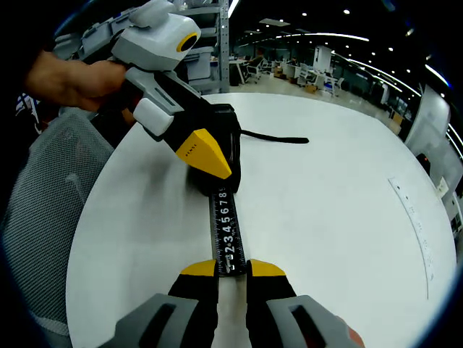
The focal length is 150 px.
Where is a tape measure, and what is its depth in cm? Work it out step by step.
Location: (224, 219)
Opposite edges: (213, 234), (239, 229)
Apparent span = √((239 - 213)² + (234 - 229)²) = 26 px
Physical span ≈ 2.3 cm
Depth = focal length · physical span / apparent span = 150 · 2.3 / 26 = 13.3 cm
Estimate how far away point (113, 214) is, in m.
0.156
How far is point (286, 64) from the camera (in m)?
3.563
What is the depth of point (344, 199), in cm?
17.7
